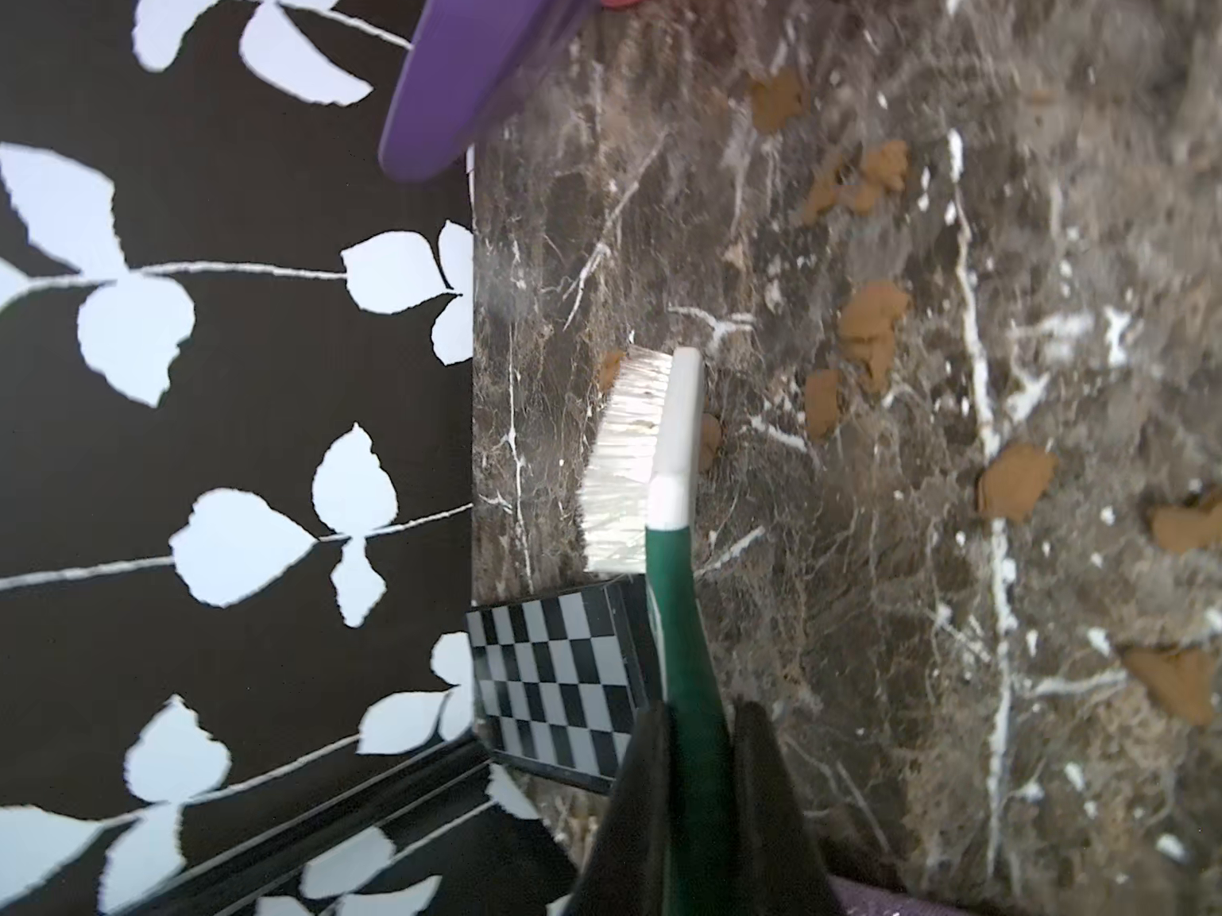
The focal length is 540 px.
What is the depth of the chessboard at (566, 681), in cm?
40.1
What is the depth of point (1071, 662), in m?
0.209
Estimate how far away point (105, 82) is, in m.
0.374
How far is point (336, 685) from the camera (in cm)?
55.3
